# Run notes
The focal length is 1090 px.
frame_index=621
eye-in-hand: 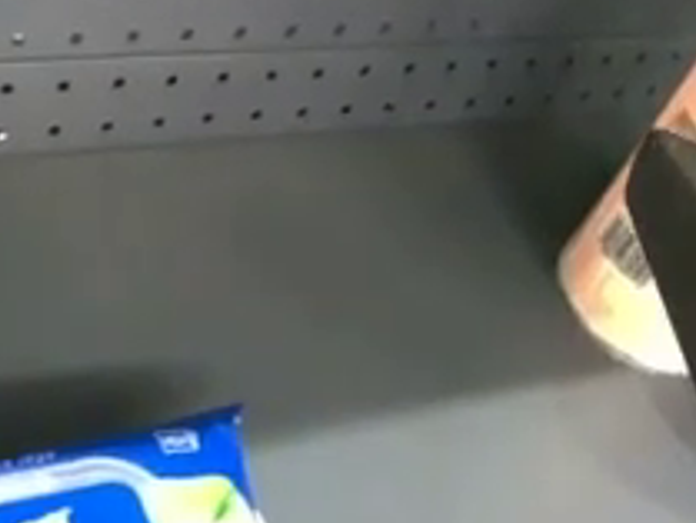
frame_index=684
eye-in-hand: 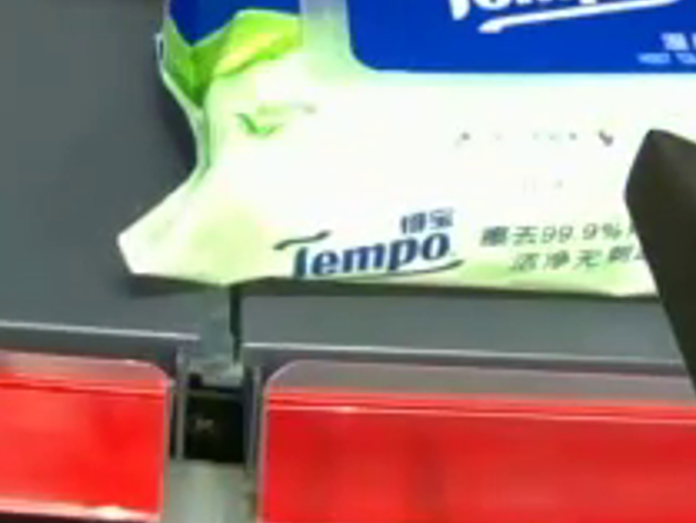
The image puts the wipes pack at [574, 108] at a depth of 26 cm.
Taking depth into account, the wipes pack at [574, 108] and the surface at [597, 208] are 2 cm apart.
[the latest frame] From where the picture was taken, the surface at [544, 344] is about 28 cm away.
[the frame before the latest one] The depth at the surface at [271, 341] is 44 cm.
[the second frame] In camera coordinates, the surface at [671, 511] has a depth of 29 cm.
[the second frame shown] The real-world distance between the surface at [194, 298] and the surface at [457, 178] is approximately 7 cm.
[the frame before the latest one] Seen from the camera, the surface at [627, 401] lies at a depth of 49 cm.
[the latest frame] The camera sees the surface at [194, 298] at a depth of 27 cm.
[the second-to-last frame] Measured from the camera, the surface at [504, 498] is 43 cm away.
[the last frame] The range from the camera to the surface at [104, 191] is 29 cm.
